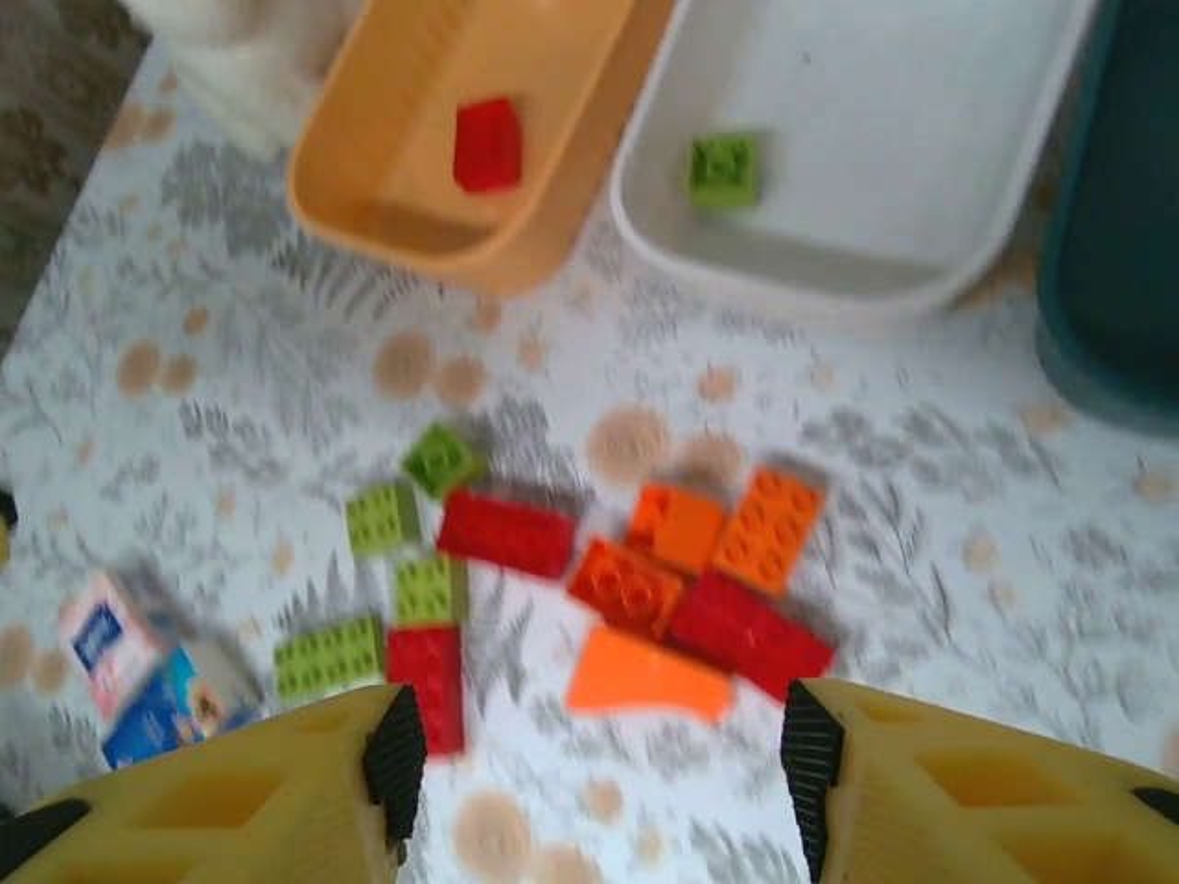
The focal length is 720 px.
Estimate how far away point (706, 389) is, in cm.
35.1
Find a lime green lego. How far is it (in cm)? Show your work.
Pixel: (382, 516)
Edges: (346, 526), (417, 512)
Size in the image = sqrt((417 - 346)**2 + (526 - 512)**2) = 72 px
True size ~ 3.7 cm
Depth = focal length * true size / size in the image = 720 * 3.7 / 72 = 37.0 cm
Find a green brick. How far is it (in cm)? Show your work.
Pixel: (723, 183)
Edges: (723, 135), (723, 207)
Size in the image = 207 - 135 = 72 px
True size ~ 3.7 cm
Depth = focal length * true size / size in the image = 720 * 3.7 / 72 = 37.0 cm
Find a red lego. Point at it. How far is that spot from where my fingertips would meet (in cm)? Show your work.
Where the fingertips would meet: pixel (604, 715), depth ~ 9.3 cm
Red lego: pixel (522, 538), depth ~ 34.1 cm
Ahead = object depth - fingertip depth = 34.1 - 9.3 = 24.8 cm
Right of the fingertips ~ -3.6 cm
Down from the fingertips ~ 1.0 cm
Straight-line distance = sqrt(ahead**2 + right**2 + down**2) = sqrt(24.8**2 + (-3.6)**2 + 1.0**2) = 25.1 cm
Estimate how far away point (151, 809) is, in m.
0.062
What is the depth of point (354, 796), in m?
0.069
